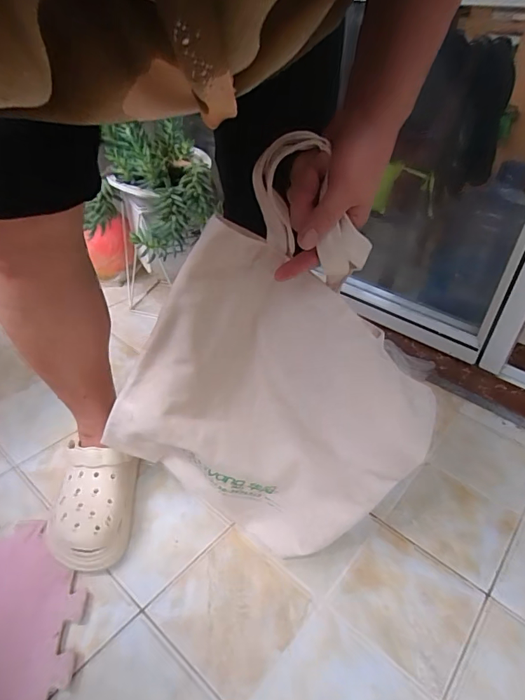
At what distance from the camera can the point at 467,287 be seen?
877 mm

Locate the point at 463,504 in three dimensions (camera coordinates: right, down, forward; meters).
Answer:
(0.284, 0.219, 0.630)

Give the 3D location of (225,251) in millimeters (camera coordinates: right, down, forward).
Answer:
(-36, -94, 426)

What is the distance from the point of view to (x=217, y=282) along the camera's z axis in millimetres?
432

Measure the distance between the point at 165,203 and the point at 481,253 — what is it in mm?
602

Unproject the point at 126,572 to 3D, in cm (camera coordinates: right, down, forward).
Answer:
(-16.1, 26.5, 53.1)

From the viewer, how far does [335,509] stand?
0.496 metres

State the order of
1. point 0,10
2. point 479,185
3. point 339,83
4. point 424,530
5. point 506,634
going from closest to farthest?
point 0,10
point 339,83
point 506,634
point 424,530
point 479,185

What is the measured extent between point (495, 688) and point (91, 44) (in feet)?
2.071

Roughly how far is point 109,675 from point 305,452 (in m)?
0.297

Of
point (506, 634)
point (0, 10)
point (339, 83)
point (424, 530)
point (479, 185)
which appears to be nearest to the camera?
point (0, 10)

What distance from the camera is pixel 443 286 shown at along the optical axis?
95.8 centimetres

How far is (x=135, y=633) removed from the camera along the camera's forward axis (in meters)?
0.480

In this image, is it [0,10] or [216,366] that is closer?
[0,10]

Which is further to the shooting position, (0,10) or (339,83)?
(339,83)

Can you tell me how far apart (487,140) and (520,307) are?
1.320ft

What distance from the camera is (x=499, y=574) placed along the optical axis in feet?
1.821

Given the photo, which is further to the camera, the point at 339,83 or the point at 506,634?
the point at 506,634

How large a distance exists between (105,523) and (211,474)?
14.0 centimetres

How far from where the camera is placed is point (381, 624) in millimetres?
502

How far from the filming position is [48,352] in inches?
18.09

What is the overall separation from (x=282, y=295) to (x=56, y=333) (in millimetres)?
234

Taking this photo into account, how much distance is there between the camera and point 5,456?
2.131 ft
